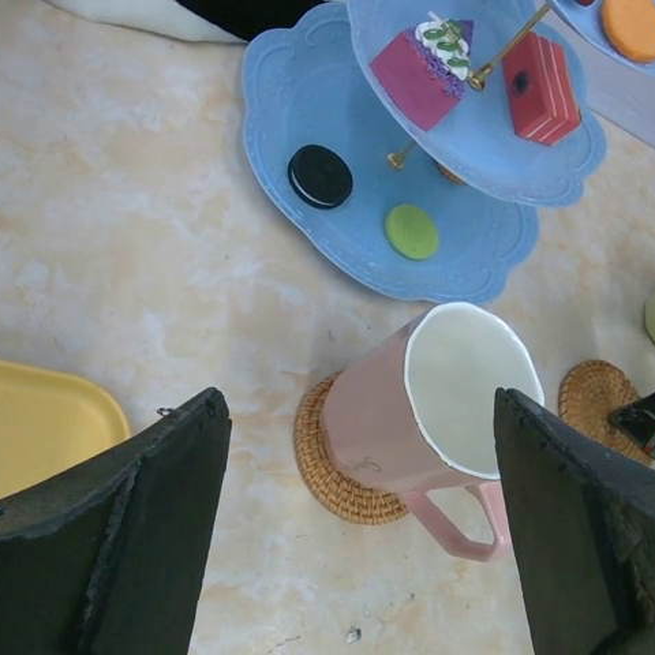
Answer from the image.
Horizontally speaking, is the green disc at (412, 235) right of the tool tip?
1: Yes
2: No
1
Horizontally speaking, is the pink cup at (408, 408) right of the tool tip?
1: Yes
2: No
1
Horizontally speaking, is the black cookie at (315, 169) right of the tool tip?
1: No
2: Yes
1
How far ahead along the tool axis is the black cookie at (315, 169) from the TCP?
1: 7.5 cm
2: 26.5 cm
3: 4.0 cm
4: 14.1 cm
2
